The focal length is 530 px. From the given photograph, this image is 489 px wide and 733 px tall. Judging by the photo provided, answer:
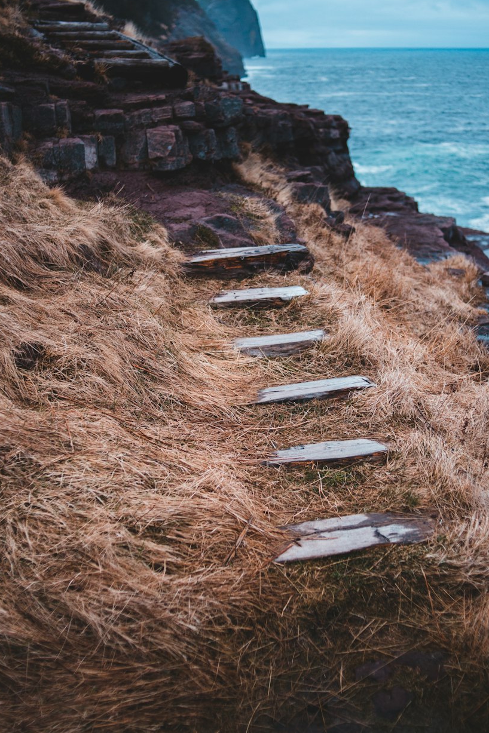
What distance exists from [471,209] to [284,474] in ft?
62.3

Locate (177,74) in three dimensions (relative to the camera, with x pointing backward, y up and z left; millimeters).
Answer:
(-7994, 4512, 1039)

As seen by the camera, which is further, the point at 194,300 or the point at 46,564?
the point at 194,300

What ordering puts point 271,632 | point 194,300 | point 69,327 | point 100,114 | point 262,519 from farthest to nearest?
point 100,114 → point 194,300 → point 69,327 → point 262,519 → point 271,632

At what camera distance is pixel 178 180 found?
7.10m

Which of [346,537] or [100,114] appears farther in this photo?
[100,114]

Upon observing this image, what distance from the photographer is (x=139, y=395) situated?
3.33m

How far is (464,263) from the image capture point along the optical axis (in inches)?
380

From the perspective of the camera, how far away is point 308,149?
12.5m

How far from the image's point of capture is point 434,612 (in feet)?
7.33

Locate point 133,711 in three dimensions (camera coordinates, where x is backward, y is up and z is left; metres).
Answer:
(-1.86, -1.18, 0.38)

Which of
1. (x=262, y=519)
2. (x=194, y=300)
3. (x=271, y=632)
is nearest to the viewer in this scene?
(x=271, y=632)

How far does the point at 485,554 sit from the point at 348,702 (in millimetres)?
929

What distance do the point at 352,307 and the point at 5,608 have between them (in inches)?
144

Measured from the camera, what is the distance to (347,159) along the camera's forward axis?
14.0 metres

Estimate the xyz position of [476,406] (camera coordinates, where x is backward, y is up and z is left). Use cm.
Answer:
(-368, -28, -162)

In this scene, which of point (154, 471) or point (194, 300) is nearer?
point (154, 471)

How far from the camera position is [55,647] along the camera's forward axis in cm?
200

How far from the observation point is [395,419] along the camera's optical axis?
11.2 feet

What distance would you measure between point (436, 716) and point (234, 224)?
5316 millimetres

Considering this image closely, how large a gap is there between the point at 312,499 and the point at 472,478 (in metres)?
0.90

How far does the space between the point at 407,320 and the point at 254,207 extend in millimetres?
2706

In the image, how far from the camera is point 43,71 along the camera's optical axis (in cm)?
713
